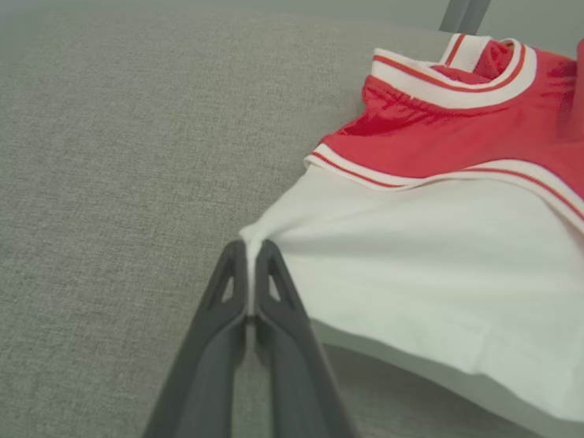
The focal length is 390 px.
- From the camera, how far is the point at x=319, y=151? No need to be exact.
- approximately 0.20 metres
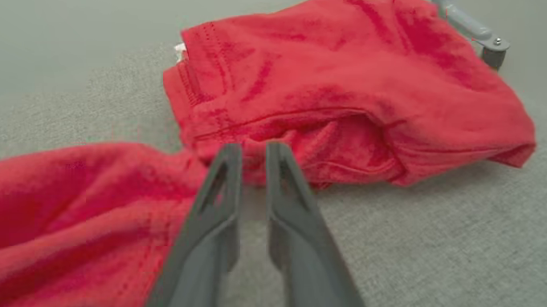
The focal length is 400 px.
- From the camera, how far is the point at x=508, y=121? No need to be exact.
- approximately 0.18 metres
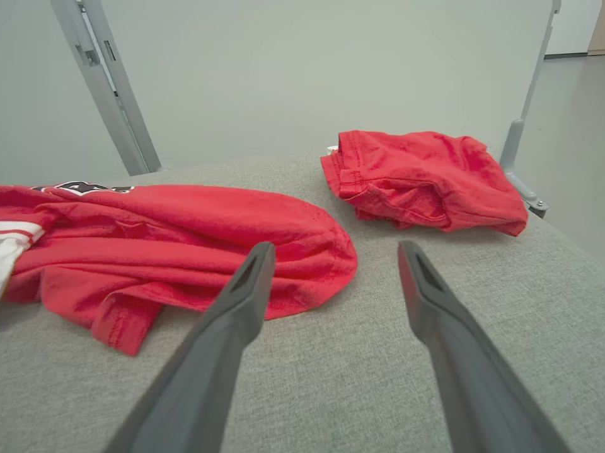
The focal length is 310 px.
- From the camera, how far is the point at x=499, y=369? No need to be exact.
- approximately 0.06 metres
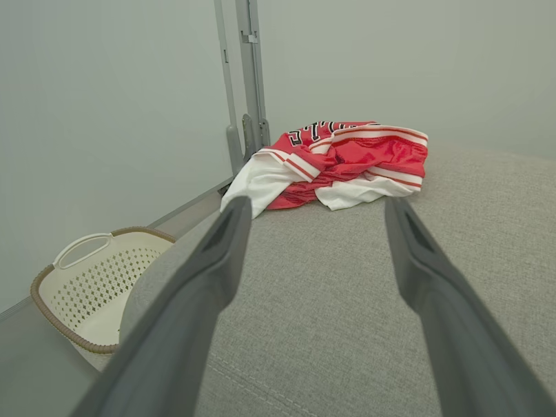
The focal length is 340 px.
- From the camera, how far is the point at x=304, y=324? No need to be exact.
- approximately 0.27 metres
